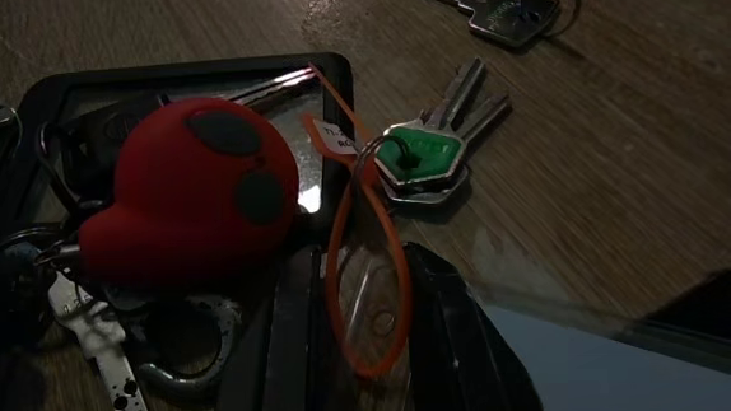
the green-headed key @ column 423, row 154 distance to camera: 13.3 cm
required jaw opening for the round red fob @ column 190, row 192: 3.9 cm
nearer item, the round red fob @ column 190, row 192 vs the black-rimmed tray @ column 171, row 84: the round red fob
